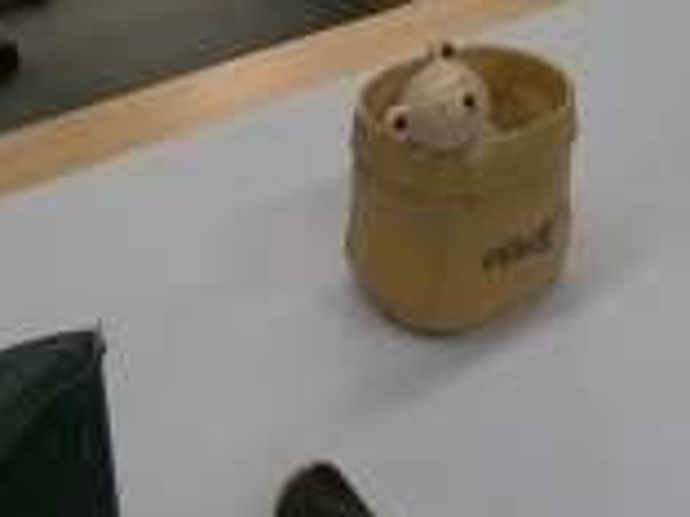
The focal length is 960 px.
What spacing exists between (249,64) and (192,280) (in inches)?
9.01

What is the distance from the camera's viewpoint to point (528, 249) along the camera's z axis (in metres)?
0.33

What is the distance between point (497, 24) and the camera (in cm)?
59.8

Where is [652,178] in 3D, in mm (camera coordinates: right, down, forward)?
(137, -35, 419)

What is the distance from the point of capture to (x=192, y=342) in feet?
1.18

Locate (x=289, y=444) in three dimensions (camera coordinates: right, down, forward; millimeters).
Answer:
(-17, 61, 314)

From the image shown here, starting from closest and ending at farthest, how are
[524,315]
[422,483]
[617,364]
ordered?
[422,483] < [617,364] < [524,315]

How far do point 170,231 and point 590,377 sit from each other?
18.9 cm

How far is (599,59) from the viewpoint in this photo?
511 millimetres

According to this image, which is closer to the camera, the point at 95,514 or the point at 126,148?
the point at 95,514

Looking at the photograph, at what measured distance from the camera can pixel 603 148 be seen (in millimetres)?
442

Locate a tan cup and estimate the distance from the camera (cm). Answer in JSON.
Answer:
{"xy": [457, 209], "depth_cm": 31.5}

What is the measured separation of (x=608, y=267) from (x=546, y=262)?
4.1 cm

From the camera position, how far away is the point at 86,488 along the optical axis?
0.09 meters

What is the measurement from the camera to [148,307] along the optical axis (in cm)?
37.8

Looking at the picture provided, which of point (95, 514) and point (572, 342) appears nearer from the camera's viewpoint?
point (95, 514)

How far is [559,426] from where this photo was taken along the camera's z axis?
309mm

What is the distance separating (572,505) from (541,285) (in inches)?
3.68
